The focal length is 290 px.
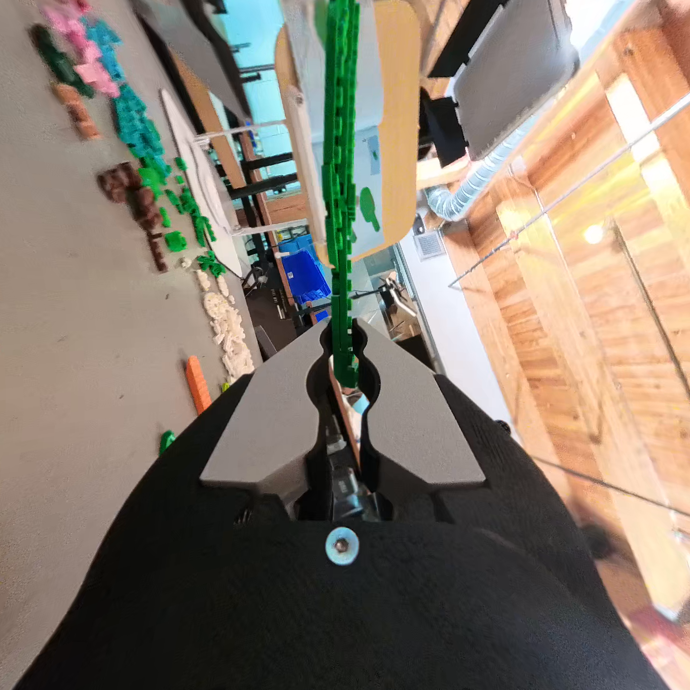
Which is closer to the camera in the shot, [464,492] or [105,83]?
[464,492]

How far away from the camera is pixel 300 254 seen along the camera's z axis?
6.437 ft

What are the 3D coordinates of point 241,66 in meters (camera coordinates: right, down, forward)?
(-1.212, -3.270, 3.397)

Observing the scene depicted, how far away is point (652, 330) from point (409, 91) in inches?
121.48

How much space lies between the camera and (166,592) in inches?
1.75

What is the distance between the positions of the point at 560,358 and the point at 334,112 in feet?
11.60

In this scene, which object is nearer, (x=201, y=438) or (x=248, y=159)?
(x=201, y=438)

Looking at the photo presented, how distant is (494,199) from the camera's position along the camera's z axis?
3078 millimetres

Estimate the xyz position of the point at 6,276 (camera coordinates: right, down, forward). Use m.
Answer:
(-0.117, -0.024, 0.100)

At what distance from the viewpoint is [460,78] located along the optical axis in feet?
2.33

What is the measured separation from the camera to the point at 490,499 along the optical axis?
61mm

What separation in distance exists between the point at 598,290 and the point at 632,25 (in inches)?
71.30

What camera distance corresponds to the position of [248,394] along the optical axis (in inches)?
3.45

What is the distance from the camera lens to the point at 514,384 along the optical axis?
4.02 m

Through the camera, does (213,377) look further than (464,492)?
Yes

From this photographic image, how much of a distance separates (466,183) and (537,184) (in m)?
0.83

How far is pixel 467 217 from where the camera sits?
4.21 meters
